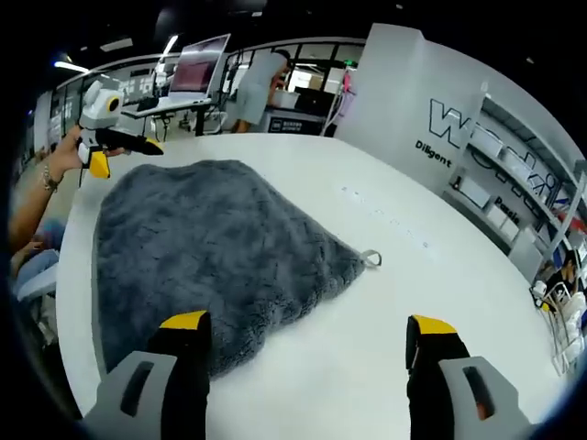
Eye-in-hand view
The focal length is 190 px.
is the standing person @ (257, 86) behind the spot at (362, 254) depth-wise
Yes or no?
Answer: yes
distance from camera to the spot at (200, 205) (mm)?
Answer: 250 mm
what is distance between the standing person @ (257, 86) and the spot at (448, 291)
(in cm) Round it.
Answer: 202 cm
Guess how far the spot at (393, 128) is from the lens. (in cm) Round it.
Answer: 209 cm
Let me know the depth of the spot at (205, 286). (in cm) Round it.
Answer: 15 cm
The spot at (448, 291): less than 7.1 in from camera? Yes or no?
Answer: no
